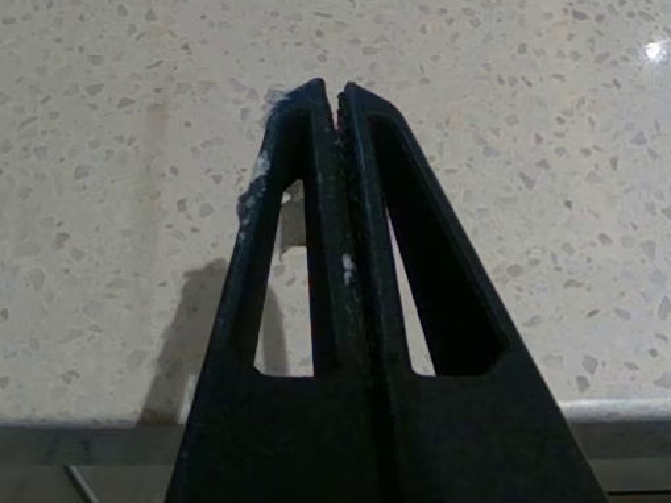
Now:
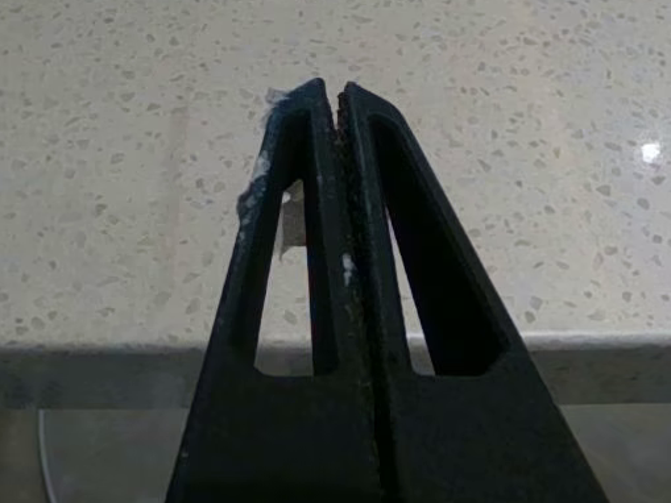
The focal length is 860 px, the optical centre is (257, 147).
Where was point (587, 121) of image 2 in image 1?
[650, 121]
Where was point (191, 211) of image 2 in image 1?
[172, 242]
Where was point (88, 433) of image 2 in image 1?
hidden
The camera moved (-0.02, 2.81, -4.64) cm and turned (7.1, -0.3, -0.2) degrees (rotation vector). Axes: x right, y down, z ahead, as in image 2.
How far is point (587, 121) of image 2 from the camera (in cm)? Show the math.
Match in image 1: (650, 121)
Lens distortion: small
Corrected for the turn = (650, 121) rotated by (-7.1, 0.3, 0.2) degrees = (657, 229)
Parallax in y = 229 − 121 = 108 px
Pixels from centre = 229 − 147 = 82 px
Depth = (focal length × move down − pixels from centre × move ahead) / parallax = (860 × 2.81 − 82 × (-4.64)) / 108 = (2416.6 − (-380.48)) / 108 = 2797.08 / 108 = 25.9 cm
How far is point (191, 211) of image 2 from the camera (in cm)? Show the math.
Match in image 1: (172, 242)
Lens distortion: small
Corrected for the turn = (172, 242) rotated by (-7.1, 0.3, 0.2) degrees = (174, 352)
Parallax in y = 352 − 211 = 141 px
Pixels from centre = 352 − 147 = 205 px
Depth = (focal length × move down − pixels from centre × move ahead) / parallax = (860 × 2.81 − 205 × (-4.64)) / 141 = (2416.6 − (-951.2)) / 141 = 3367.8 / 141 = 23.9 cm
